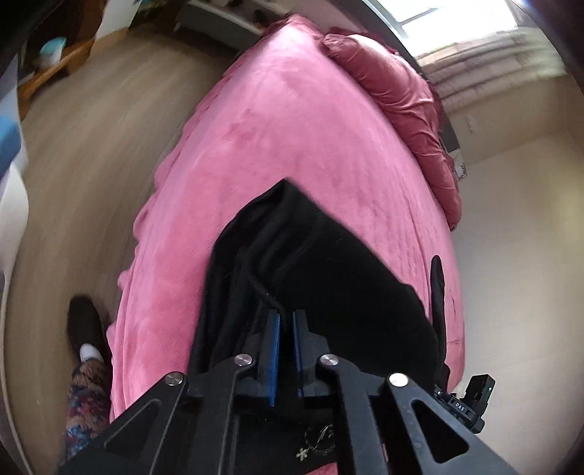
Depth order question: does the pink bedspread @ (292, 145) come after the spot at (369, 227) going away from the camera? Reply YES or NO. -> NO
Depth order question: does the spot at (210, 276) come after the spot at (296, 101) going away from the camera? Reply YES or NO. -> NO
Depth order question: does the spot at (431, 253) come after the spot at (121, 390) going away from the camera? Reply YES or NO. -> YES
Depth order question: does the spot at (462, 253) come after the spot at (318, 83) going away from the camera? Reply YES or NO. -> YES
how far is it the spot at (121, 390) to the pink bedspread @ (292, 145)
Report lengths in inches. Number only. -> 12.7
Using depth, how far is the spot at (210, 276) from the spot at (369, 227), in inches? Number only. -> 10.1
